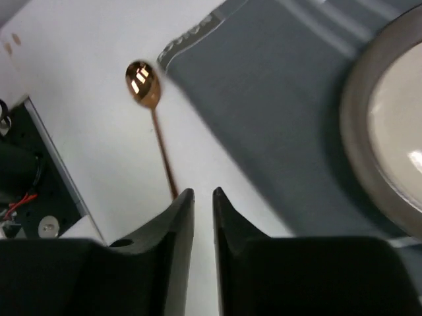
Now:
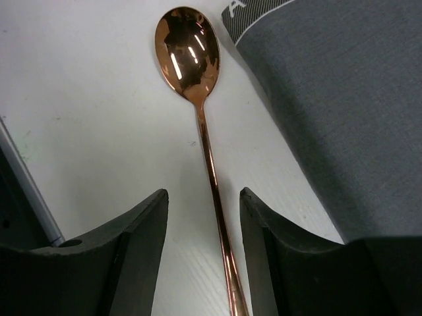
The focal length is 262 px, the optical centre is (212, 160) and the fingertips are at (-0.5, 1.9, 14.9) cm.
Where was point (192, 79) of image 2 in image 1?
[143, 92]
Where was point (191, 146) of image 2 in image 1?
[150, 132]
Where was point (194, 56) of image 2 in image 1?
[142, 80]
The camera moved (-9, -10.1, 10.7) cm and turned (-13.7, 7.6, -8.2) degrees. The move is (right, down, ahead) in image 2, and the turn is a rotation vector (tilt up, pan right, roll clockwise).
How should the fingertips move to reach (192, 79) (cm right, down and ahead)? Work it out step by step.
In image 1: (143, 92)
Lens distortion: small
Corrected for the turn = (143, 92) rotated by (13.7, -7.6, 8.2) degrees = (112, 0)
Parallax in x = 112 - 192 = -80 px
Pixels from centre = 112 - 212 = -100 px
Depth = (focal length * move right - pixels from centre * move ahead) / parallax = (262 * (-9) - (-100) * 10.7) / (-80) = (-2358 - (-1070)) / (-80) = -1288 / (-80) = 16.1 cm
Right of the camera = (x - centre x) * depth / focal length = (192 - 212) * 16.1 / 262 = -1.2 cm
Down from the camera = (y - centre y) * depth / focal length = (79 - 160) * 16.1 / 262 = -5.0 cm
From the fingertips = (right, down, depth) - fingertips = (-1.2, -5.0, 16.1) - (-0.5, 1.9, 14.9) = (-0.7, -6.9, 1.2) cm
Would the fingertips close on that exact spot? no
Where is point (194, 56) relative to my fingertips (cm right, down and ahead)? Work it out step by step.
In image 1: (142, 80)
Lens distortion: small
Corrected for the turn = (142, 80) rotated by (13.7, -7.6, 8.2) degrees = (111, -15)
Parallax in x = 111 - 194 = -83 px
Pixels from centre = 111 - 212 = -101 px
Depth = (focal length * move right - pixels from centre * move ahead) / parallax = (262 * (-9) - (-101) * 10.7) / (-83) = (-2358 - (-1080.7)) / (-83) = -1277.3 / (-83) = 15.4 cm
Right of the camera = (x - centre x) * depth / focal length = (194 - 212) * 15.4 / 262 = -1.1 cm
Down from the camera = (y - centre y) * depth / focal length = (56 - 160) * 15.4 / 262 = -6.1 cm
From the fingertips = (right, down, depth) - fingertips = (-1.1, -6.1, 15.4) - (-0.5, 1.9, 14.9) = (-0.6, -8.0, 0.5) cm
Would the fingertips close on that exact spot? no
